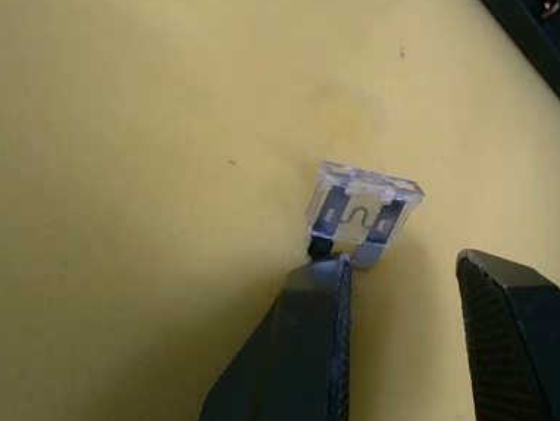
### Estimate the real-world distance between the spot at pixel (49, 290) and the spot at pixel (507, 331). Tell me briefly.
roughly 5.8 cm

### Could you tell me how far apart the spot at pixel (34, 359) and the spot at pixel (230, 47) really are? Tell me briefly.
Close to 6.0 cm.

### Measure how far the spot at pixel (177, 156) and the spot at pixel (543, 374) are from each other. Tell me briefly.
Somewhere around 6.0 cm.

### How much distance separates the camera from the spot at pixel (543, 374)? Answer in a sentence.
It's roughly 6.0 cm from the lens.

